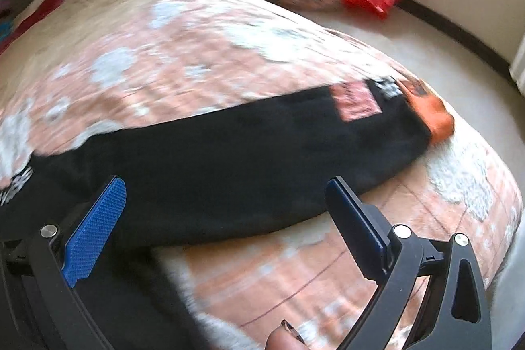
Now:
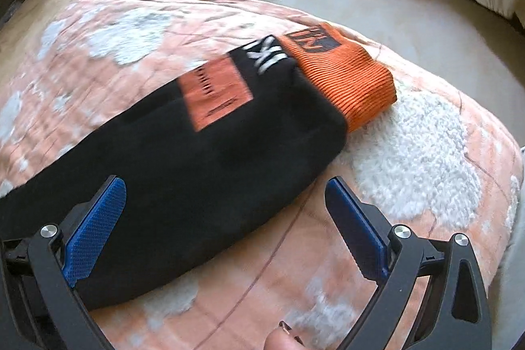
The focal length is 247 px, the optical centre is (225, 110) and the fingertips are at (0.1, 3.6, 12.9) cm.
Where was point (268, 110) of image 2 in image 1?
[389, 120]
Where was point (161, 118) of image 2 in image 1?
[314, 107]
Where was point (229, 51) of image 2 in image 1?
[363, 79]
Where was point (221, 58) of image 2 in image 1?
[359, 81]
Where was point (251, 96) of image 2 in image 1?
[380, 110]
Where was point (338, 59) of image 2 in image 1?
[428, 103]
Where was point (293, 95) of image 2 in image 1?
[404, 115]
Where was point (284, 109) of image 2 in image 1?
[398, 122]
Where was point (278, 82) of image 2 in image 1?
[396, 106]
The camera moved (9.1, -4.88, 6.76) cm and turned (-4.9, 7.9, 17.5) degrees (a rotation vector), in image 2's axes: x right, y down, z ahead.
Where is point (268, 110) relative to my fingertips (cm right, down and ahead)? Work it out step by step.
In image 1: (389, 120)
Lens distortion: too large to triangulate
Estimated depth: about 13.8 cm
Right of the camera = (x - centre x) * depth / focal length = (268 - 225) * 13.8 / 247 = 2.4 cm
Down from the camera = (y - centre y) * depth / focal length = (110 - 110) * 13.8 / 247 = 0.0 cm
Offset = (right, down, depth) - fingertips = (2.4, 0.0, 13.8) - (0.1, 3.6, 12.9) = (2.3, -3.6, 0.9) cm
Between the fingers? no
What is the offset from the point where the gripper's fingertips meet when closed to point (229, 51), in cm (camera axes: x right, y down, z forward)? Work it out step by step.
In image 1: (363, 79)
Lens distortion: too large to triangulate
Estimated depth: about 17.9 cm
Right of the camera = (x - centre x) * depth / focal length = (229 - 225) * 17.9 / 247 = 0.3 cm
Down from the camera = (y - centre y) * depth / focal length = (51 - 110) * 17.9 / 247 = -4.3 cm
Offset = (right, down, depth) - fingertips = (0.3, -4.3, 17.9) - (0.1, 3.6, 12.9) = (0.2, -7.9, 5.0) cm
Between the fingers? no
